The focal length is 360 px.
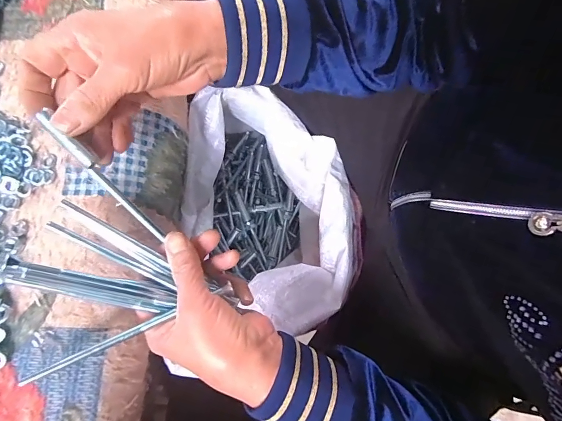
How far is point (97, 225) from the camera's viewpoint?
0.252 meters

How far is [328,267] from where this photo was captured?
38.9cm

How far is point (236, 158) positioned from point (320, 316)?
1.064 feet

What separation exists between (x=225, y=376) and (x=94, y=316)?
11.3 cm

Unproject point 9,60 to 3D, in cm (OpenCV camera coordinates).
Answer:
(-25.3, -14.0, 33.2)

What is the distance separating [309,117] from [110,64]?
26.5cm

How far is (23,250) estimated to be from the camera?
28.5 centimetres

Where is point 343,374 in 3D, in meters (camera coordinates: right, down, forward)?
(0.046, 0.121, 0.262)

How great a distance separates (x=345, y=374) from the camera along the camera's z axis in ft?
0.860

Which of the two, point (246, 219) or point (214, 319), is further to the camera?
point (246, 219)

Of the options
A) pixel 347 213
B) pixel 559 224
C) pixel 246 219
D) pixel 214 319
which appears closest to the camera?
pixel 559 224

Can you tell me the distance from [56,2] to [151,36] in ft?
0.687

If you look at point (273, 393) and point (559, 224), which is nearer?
point (559, 224)

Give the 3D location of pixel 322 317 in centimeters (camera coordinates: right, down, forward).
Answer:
(4.0, 10.3, 34.4)

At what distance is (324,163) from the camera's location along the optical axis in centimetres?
46.0

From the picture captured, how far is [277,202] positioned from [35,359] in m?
0.357

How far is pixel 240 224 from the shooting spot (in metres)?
0.539

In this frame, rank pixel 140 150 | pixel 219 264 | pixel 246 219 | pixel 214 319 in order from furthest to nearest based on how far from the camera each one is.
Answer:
pixel 246 219 → pixel 140 150 → pixel 219 264 → pixel 214 319

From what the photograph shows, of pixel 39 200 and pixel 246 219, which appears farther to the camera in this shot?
pixel 246 219

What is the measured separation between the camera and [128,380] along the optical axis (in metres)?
0.275

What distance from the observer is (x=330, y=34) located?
0.850ft

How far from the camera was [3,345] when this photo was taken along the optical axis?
0.867 feet

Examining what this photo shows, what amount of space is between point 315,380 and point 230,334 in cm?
6.7
